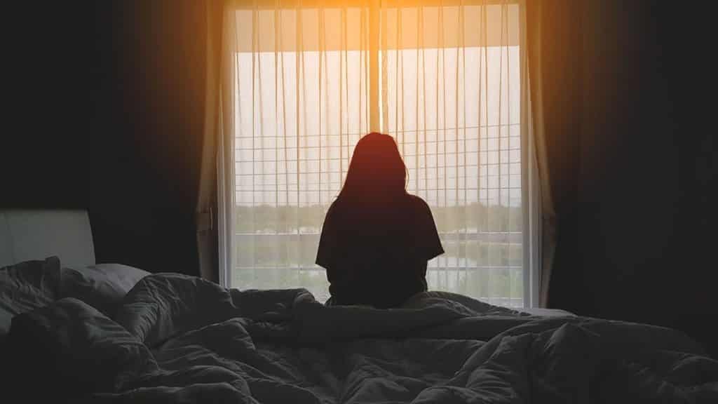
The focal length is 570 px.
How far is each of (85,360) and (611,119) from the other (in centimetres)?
283

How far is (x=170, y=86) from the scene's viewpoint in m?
3.29

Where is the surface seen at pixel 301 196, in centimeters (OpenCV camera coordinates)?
(-33, -3, 326)

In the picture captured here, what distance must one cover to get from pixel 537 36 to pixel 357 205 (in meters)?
1.79

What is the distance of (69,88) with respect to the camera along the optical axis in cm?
311

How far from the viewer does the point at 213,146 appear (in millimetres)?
3271

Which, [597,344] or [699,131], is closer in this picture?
[597,344]

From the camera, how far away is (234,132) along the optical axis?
3.35 metres

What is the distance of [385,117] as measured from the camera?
323 centimetres

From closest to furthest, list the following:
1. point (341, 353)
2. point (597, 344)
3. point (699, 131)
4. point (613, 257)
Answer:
point (597, 344), point (341, 353), point (699, 131), point (613, 257)

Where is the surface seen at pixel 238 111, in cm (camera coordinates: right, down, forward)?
(-71, -53, 331)

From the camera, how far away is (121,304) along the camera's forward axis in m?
1.52

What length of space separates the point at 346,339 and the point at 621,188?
209cm

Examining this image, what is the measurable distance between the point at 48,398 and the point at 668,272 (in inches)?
97.2

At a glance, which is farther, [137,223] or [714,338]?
[137,223]

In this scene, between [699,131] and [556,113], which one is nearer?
[699,131]

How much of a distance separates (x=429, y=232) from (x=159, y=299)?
946 mm

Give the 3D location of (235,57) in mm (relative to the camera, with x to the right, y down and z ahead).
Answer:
(-720, -848, 3309)

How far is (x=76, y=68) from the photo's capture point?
10.4ft

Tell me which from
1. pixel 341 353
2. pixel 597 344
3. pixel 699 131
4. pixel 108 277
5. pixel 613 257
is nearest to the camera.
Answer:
pixel 597 344

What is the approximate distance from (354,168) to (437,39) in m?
1.44

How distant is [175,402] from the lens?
967 mm

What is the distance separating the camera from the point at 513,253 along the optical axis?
3240mm
